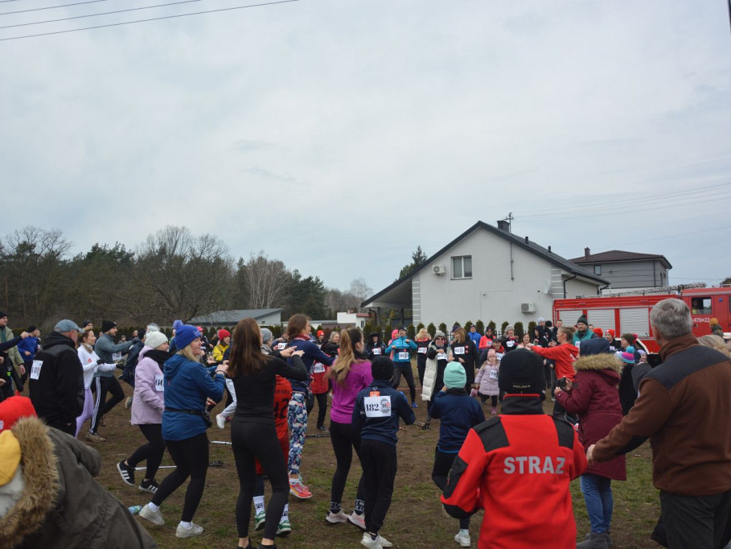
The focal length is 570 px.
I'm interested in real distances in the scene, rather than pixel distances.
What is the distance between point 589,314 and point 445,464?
20.6 meters

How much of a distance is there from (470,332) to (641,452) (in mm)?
8285

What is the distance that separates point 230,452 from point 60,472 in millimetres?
7662

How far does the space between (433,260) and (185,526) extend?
1100 inches

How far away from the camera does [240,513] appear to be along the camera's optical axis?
5.00 meters

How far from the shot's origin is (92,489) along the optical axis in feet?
8.30

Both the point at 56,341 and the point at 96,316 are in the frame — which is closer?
the point at 56,341

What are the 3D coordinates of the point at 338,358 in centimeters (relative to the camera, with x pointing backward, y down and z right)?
(-631, 93, -30)

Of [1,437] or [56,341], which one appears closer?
[1,437]

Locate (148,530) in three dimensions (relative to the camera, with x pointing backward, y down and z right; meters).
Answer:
(-5.86, 2.60, -2.21)

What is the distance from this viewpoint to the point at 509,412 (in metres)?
3.10

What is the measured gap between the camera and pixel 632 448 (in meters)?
3.53

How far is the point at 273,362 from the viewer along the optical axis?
5041 millimetres

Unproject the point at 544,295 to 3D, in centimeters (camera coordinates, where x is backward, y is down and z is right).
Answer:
(-3010, 113, 945)

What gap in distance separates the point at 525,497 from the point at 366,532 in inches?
123

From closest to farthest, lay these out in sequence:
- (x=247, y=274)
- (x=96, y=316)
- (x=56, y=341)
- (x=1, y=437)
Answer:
(x=1, y=437) < (x=56, y=341) < (x=96, y=316) < (x=247, y=274)

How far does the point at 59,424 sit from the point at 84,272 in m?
37.7

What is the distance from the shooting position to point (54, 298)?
124ft

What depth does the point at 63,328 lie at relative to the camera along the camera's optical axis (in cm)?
608

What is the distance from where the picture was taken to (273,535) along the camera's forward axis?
4826mm

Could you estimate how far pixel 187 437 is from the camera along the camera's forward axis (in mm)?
5423

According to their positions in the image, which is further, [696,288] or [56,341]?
[696,288]

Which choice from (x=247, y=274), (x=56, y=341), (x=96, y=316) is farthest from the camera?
(x=247, y=274)
